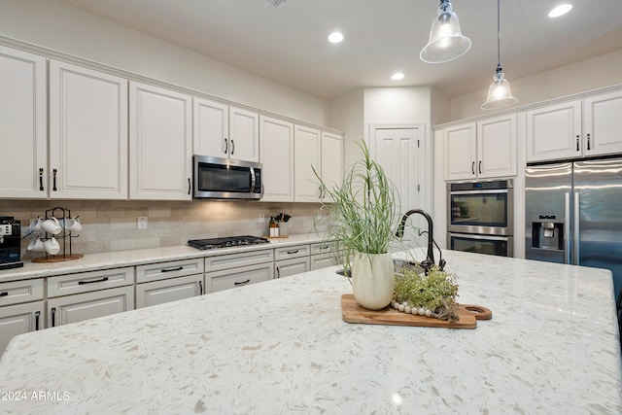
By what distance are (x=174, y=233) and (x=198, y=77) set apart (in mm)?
1674

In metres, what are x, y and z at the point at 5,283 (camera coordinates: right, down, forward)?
(-1.71, 0.42, 1.56)

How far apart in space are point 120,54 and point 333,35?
194 cm

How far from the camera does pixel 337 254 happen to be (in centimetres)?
102

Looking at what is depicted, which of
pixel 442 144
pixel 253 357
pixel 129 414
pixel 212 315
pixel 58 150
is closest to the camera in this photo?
pixel 129 414

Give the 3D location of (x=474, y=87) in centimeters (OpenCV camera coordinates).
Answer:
(220, -160, 373)

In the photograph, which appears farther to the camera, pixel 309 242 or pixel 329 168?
pixel 329 168

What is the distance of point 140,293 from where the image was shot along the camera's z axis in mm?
2014

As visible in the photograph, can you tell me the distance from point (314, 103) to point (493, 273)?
337 cm

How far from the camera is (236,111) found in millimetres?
2881

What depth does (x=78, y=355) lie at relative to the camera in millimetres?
700

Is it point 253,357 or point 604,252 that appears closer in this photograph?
point 253,357

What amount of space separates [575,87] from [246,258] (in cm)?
398

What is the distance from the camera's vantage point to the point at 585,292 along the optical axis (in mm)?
1224

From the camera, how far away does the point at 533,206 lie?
2842mm

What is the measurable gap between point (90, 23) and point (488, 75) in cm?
414

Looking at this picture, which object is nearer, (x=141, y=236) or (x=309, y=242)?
(x=141, y=236)

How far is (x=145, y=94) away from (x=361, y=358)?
2.58 metres

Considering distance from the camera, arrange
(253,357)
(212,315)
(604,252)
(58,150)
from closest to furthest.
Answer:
(253,357) → (212,315) → (58,150) → (604,252)

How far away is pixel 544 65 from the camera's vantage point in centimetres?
314

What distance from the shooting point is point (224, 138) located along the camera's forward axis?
9.15 feet

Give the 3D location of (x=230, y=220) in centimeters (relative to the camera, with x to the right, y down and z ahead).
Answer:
(-93, 15, 322)

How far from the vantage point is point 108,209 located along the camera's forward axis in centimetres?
239
